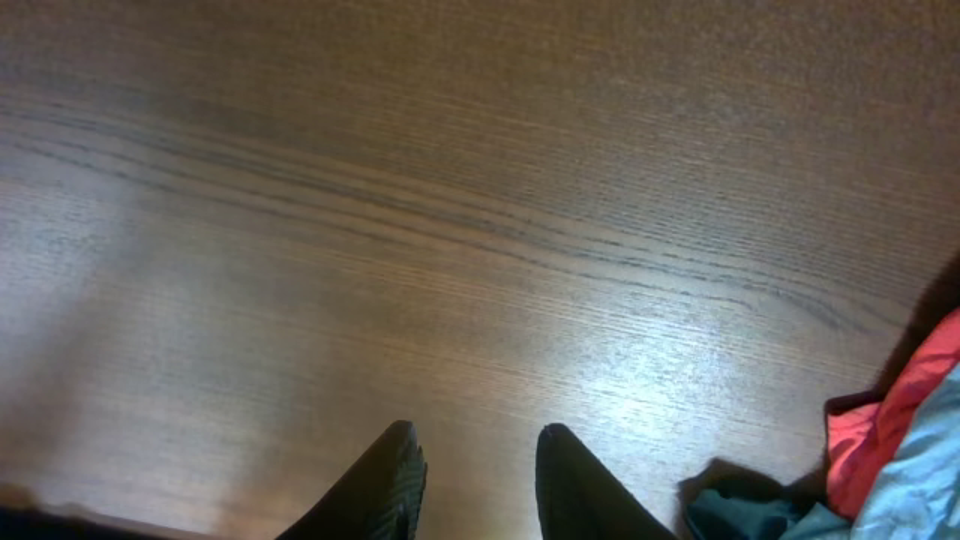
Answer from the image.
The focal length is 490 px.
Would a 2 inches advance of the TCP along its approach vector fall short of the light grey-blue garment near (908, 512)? yes
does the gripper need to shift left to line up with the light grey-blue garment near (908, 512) no
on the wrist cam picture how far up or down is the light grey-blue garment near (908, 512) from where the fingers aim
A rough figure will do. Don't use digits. six inches down
